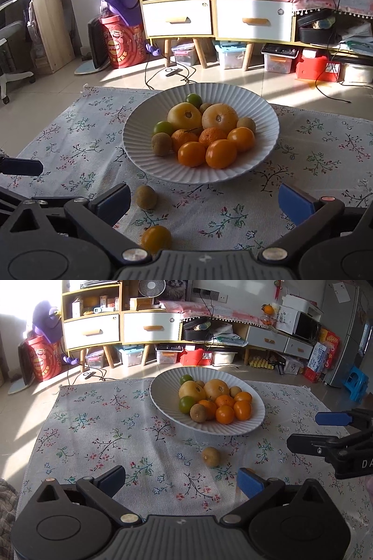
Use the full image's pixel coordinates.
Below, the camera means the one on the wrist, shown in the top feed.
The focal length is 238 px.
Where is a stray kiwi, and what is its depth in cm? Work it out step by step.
Location: (146, 196)
Endpoints: (143, 210), (148, 185)
Size in pixels = √((148 - 143)² + (210 - 185)²) = 25 px
Actual size ≈ 2.8 cm
Distance from the camera = focal length × actual size / size in pixels = 238 × 2.8 / 25 = 26.7 cm
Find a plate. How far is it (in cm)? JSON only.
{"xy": [142, 165], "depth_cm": 25.5}
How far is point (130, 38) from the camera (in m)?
1.28
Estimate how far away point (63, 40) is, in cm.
155.4
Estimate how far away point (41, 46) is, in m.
1.38
